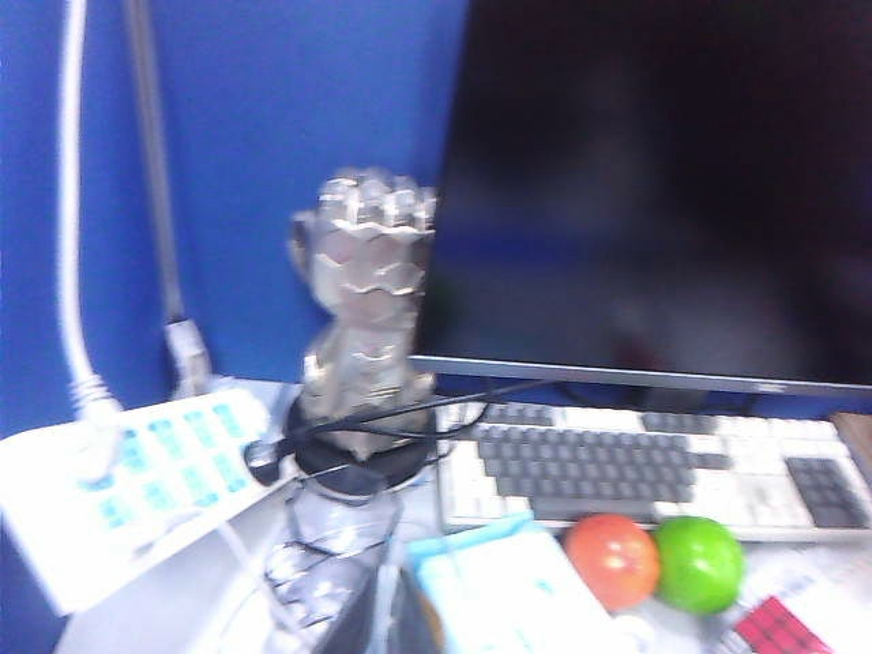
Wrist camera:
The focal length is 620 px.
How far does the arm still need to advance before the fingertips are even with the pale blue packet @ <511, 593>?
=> 10.2 inches.
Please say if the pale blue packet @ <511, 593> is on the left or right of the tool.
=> Right.
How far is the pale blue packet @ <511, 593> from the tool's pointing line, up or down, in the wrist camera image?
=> 13.2 inches down.
